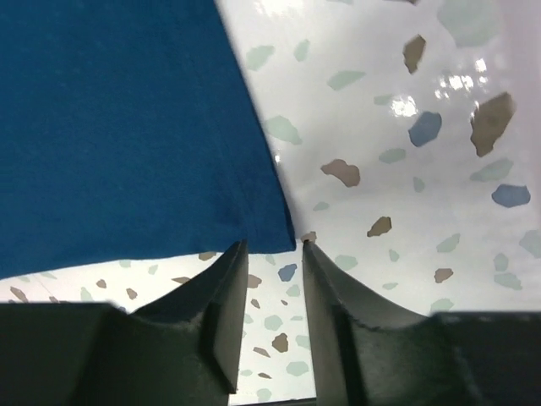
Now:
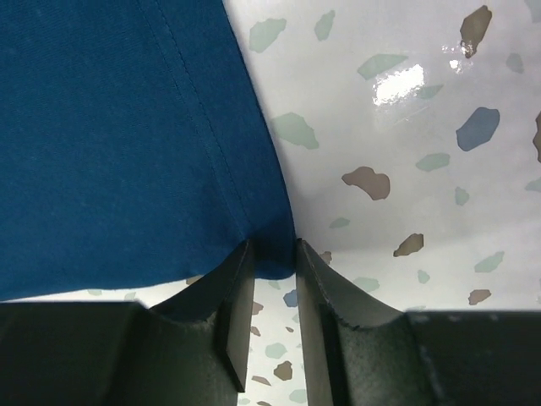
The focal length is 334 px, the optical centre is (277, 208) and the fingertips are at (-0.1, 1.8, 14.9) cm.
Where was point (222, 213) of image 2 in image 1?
[227, 196]
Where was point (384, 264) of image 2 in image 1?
[360, 243]
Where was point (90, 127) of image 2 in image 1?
[129, 127]
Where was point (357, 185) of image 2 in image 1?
[333, 174]
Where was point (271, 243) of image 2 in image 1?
[266, 223]
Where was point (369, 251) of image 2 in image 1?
[347, 232]
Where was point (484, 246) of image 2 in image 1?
[443, 228]
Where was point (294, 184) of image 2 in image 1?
[284, 174]
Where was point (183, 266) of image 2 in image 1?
[196, 241]
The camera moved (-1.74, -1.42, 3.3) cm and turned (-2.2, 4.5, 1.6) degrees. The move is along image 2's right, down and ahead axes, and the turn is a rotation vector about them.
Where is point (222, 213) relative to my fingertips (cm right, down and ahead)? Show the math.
Same point in image 1: (227, 196)
Lens distortion: small
Corrected for the turn = (227, 196) rotated by (2.2, -4.5, -1.6) degrees = (199, 185)
Shift in y = 185 - 213 = -28 px
Pixels from centre = 185 - 208 = -23 px
Depth = (focal length × move down - pixels from centre × move ahead) / shift = (334 × (-1.42) - (-23) × 3.3) / (-28) = (-474.28 - (-75.9)) / (-28) = -398.38 / (-28) = 14.2 cm
Right of the camera = (x - centre x) × depth / focal length = (222 - 277) × 14.2 / 334 = -2.3 cm
Down from the camera = (y - centre y) × depth / focal length = (213 - 208) × 14.2 / 334 = 0.2 cm
From the fingertips = (right, down, depth) - fingertips = (-2.3, 0.2, 14.2) - (-0.1, 1.8, 14.9) = (-2.2, -1.6, -0.7) cm
Would the fingertips close on that exact spot? maybe
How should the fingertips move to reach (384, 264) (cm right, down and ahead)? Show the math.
Same point in image 1: (360, 243)
Lens distortion: small
Corrected for the turn = (360, 243) rotated by (2.2, -4.5, -1.6) degrees = (333, 228)
Shift in x = 333 - 384 = -51 px
Pixels from centre = 333 - 277 = 56 px
Depth = (focal length × move right - pixels from centre × move ahead) / shift = (334 × (-1.74) - 56 × 3.3) / (-51) = (-581.16 - 184.8) / (-51) = -765.96 / (-51) = 15.0 cm
Right of the camera = (x - centre x) × depth / focal length = (384 - 277) × 15.0 / 334 = 4.8 cm
Down from the camera = (y - centre y) × depth / focal length = (264 - 208) × 15.0 / 334 = 2.5 cm
From the fingertips = (right, down, depth) - fingertips = (4.8, 2.5, 15.0) - (-0.1, 1.8, 14.9) = (4.9, 0.7, 0.1) cm
Would the fingertips close on that exact spot? maybe
